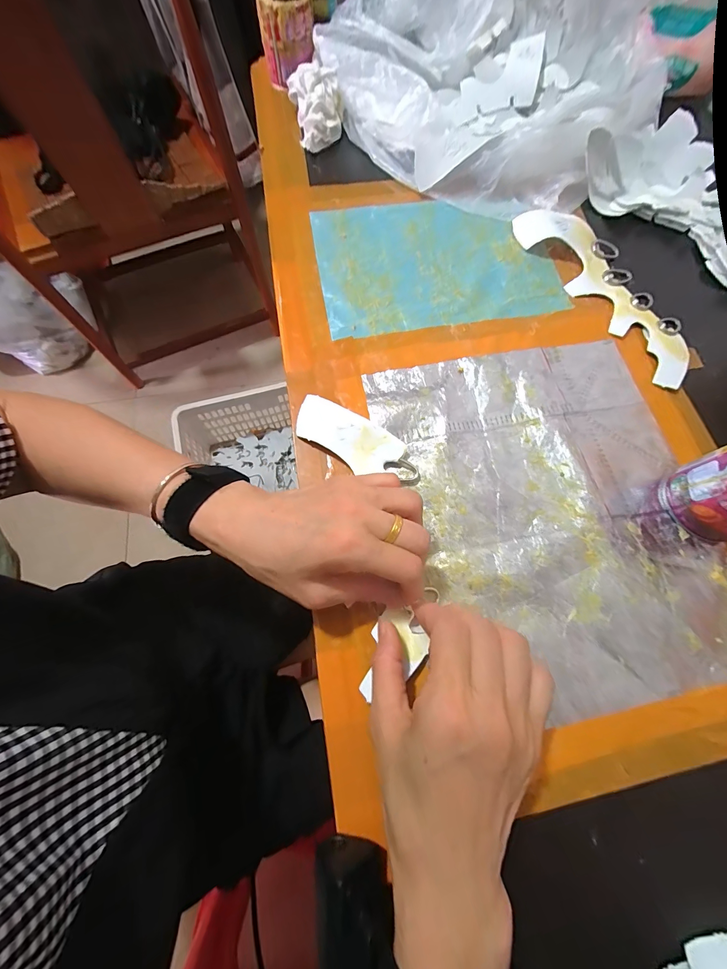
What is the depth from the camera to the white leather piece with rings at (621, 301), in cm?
33.5
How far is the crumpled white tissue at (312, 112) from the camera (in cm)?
39.8
